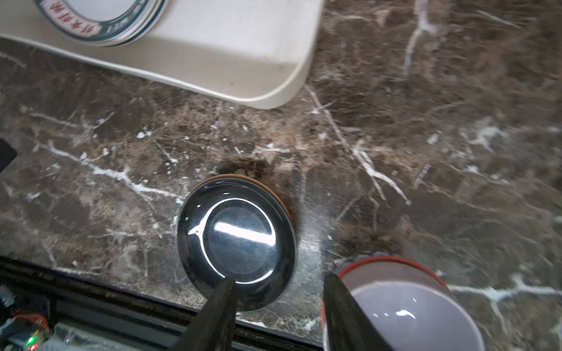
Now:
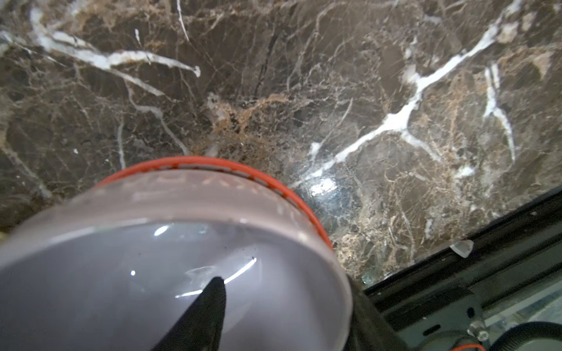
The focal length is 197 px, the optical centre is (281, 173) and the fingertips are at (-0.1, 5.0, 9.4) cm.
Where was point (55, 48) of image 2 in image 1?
[357, 155]
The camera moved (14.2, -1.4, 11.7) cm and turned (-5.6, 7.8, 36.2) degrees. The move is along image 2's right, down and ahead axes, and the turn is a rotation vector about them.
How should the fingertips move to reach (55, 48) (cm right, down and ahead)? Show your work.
Match in image 1: (357, 155)
Lens distortion: small
Corrected for the turn = (357, 155) rotated by (5.6, -7.8, -36.2) degrees = (300, 104)
Parallax in x = 300 - 55 = 245 px
Pixels from centre = 300 - 281 = 19 px
Depth = (focal length × move right - pixels from centre × move ahead) / parallax = (197 × 14.2 - 19 × 11.7) / 245 = (2797.4 - 222.3) / 245 = 2575.1 / 245 = 10.5 cm
Right of the camera ≈ -12.1 cm
Down from the camera ≈ -6.3 cm
From the fingertips = (right, down, depth) - fingertips = (-12.1, -6.3, 10.5) - (-0.1, 5.0, 9.4) = (-12.0, -11.3, 1.1) cm
Would the fingertips close on that exact spot? no
